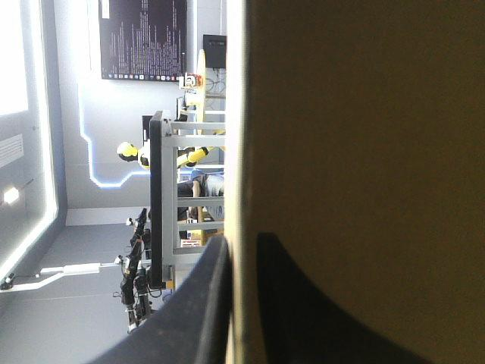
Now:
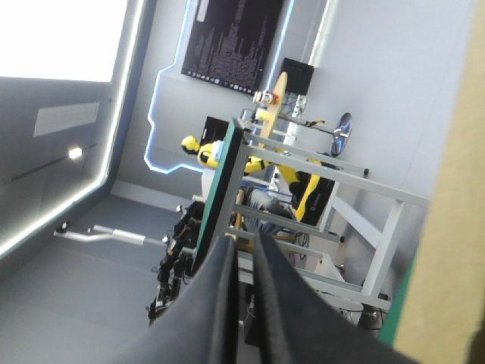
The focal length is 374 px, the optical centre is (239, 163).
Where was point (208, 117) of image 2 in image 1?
[144, 117]
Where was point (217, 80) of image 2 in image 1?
[141, 76]
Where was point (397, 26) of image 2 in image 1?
out of view
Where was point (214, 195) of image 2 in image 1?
[151, 197]
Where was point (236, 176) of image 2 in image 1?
[168, 171]
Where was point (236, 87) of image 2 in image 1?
[163, 78]
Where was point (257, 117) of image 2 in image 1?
[188, 103]
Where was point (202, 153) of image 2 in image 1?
[142, 156]
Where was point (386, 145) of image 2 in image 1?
hidden
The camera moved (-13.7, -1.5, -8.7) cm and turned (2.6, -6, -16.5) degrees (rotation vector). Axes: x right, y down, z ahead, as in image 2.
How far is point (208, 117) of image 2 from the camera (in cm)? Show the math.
In image 1: (144, 117)
Lens distortion: small
Corrected for the turn = (144, 117) rotated by (-2.6, 6, 16.5) degrees = (199, 116)
Shift in x = 199 - 208 = -9 px, too small to triangulate
Depth: about 604.6 cm
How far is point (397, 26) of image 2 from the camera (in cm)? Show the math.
In image 1: out of view, so can't triangulate
Depth: about 303.8 cm
